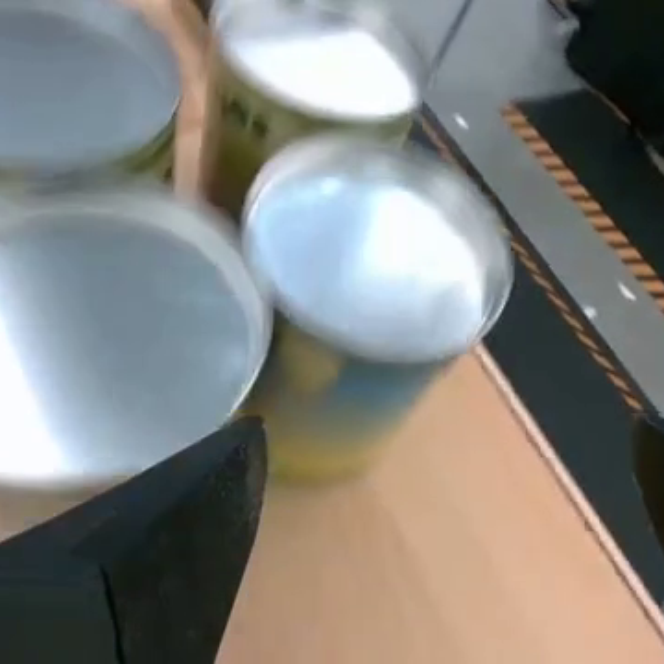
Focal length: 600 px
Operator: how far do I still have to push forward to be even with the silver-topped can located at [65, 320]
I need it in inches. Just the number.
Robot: 0.3
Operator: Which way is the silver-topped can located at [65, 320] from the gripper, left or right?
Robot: left
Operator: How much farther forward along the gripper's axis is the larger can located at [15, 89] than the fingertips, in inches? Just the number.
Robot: 1.9
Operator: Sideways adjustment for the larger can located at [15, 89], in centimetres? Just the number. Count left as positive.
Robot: 9.8
